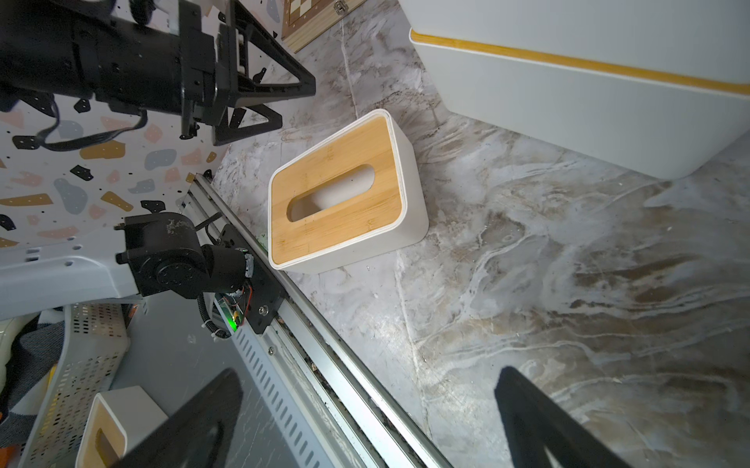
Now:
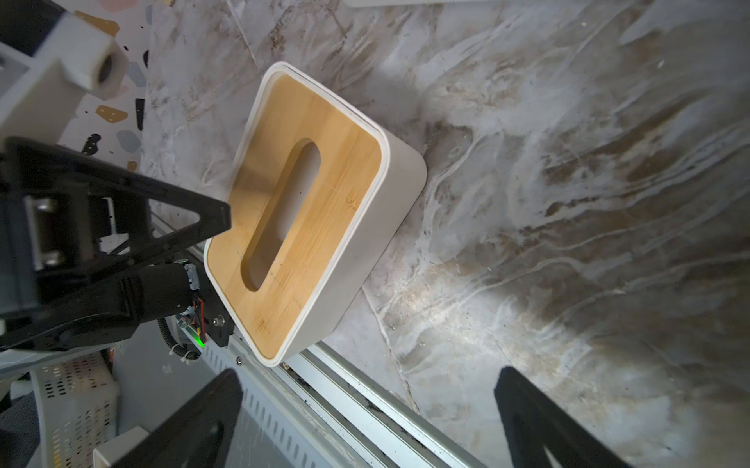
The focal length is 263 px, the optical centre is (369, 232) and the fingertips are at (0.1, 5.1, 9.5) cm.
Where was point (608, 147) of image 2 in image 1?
[625, 272]
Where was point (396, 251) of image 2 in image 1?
[442, 299]
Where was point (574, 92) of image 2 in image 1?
[606, 226]
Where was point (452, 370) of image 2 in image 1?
[470, 409]
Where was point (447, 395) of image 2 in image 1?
[460, 429]
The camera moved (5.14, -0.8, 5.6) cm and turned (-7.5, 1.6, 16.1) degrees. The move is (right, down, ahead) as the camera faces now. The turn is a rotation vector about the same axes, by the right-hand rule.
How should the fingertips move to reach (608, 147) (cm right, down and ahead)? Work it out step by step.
Match in image 1: (625, 272)
Lens distortion: small, but non-square pixels can throw off triangulation
Estimated depth ≈ 13.4 cm
Right of the camera ≈ 12.3 cm
Down from the camera ≈ -4.1 cm
Offset = (right, down, depth) - fingertips = (12.3, -4.1, 13.4) - (0.1, 5.1, 9.5) = (12.2, -9.2, 3.9) cm
Between the fingers? no
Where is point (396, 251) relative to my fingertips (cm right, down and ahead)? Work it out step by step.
Match in image 1: (442, 299)
Lens distortion: small
With the camera's turn undone = (442, 299) rotated by (7.5, -1.6, -16.1) degrees = (443, 242)
Disparity in x = 443 - 396 = 47 px
Pixels from centre = 443 - 369 = 74 px
Depth = (focal length * move right - pixels from centre * move ahead) / disparity = (263 * 5.14 - 74 * 5.6) / 47 = (1351.82 - 414.4) / 47 = 937.42 / 47 = 19.9 cm
Right of the camera = (x - centre x) * depth / focal length = (396 - 369) * 19.9 / 263 = 2.0 cm
Down from the camera = (y - centre y) * depth / focal length = (251 - 232) * 19.9 / 263 = 1.4 cm
Offset = (right, down, depth) - fingertips = (2.0, 1.4, 19.9) - (0.1, 5.1, 9.5) = (1.9, -3.7, 10.4) cm
Between the fingers? no
